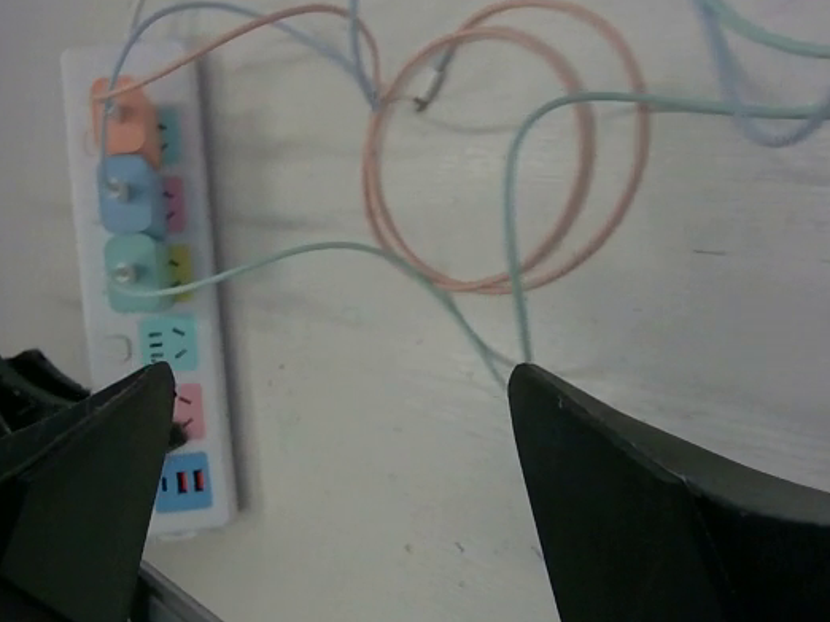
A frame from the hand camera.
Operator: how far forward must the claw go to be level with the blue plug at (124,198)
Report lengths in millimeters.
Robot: 178 mm
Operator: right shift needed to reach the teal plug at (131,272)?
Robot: No
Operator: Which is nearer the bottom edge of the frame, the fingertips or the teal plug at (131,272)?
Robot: The fingertips
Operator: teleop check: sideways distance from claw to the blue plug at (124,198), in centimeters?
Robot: 11.9 cm left
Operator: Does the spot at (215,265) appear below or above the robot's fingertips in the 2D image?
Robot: Above
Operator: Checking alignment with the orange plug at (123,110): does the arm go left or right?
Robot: Left
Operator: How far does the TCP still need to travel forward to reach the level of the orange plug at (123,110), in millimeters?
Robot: 216 mm
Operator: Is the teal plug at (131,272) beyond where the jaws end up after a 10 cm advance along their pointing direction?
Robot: Yes
